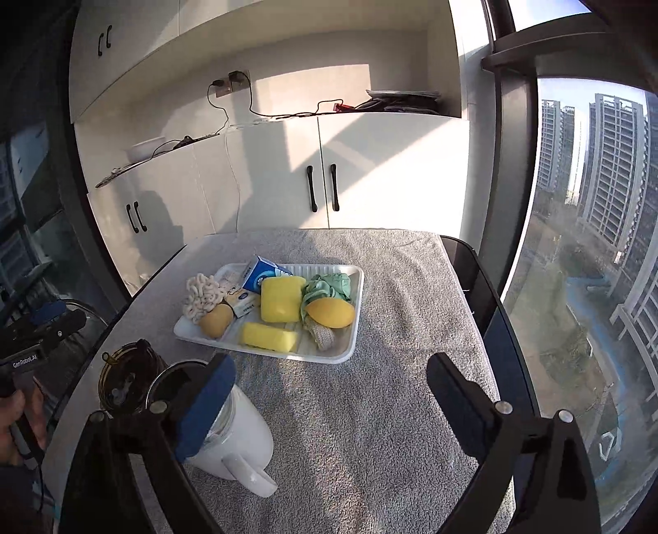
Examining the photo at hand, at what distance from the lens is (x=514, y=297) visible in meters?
0.658

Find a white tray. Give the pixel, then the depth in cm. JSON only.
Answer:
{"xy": [350, 339], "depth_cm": 29.4}

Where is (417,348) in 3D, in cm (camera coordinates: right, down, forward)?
(11.5, 8.4, 31.0)

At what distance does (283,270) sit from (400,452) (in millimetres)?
334

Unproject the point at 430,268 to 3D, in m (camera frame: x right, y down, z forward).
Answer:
(0.191, -0.031, 0.449)

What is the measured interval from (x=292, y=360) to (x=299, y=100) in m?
0.969

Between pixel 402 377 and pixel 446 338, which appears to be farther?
pixel 446 338

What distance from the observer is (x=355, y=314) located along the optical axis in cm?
33.0

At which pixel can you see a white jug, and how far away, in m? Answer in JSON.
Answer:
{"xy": [239, 444], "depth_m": 0.155}

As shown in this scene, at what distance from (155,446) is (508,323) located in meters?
0.434

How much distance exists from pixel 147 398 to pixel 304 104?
1049 mm

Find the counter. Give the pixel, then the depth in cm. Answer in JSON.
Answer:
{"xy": [370, 411], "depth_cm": 25.0}

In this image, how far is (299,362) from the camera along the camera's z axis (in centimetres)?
31.3

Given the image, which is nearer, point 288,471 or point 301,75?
point 288,471

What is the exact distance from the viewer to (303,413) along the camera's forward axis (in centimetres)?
25.4

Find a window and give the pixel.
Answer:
[584, 247]

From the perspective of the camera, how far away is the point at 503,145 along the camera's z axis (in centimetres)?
41.8

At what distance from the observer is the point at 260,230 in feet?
2.416

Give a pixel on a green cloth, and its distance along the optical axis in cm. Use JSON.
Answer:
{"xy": [329, 286], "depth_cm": 35.7}

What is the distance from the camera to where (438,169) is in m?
0.550

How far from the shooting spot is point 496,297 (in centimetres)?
37.3
